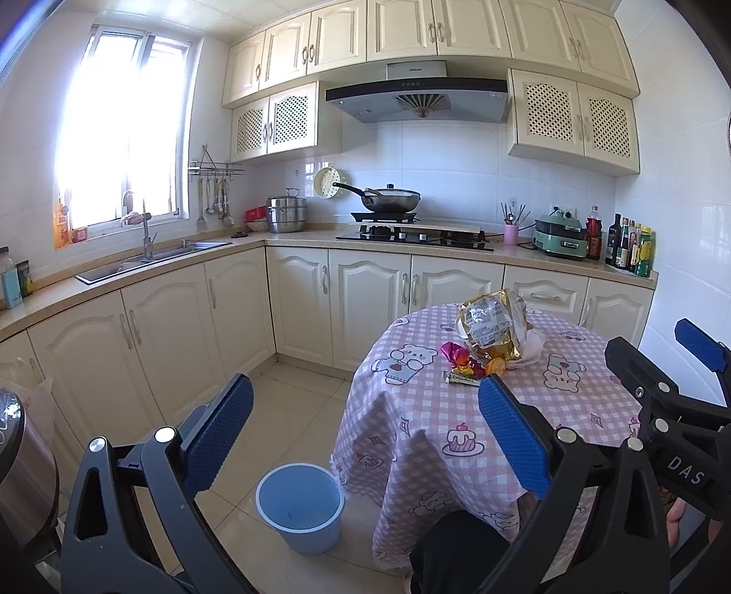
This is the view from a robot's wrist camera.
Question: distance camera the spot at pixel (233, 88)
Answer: Depth: 1.41m.

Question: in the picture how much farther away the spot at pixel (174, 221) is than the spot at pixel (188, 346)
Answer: The spot at pixel (174, 221) is farther by 0.35m.

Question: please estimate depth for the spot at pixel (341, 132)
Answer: Its depth is about 1.68m.

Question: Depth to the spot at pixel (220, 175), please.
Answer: Estimated at 1.67m.

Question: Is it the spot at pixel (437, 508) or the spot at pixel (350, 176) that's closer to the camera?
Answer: The spot at pixel (437, 508) is the nearer one.

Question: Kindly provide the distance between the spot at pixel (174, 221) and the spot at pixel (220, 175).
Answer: Roughly 0.50m.

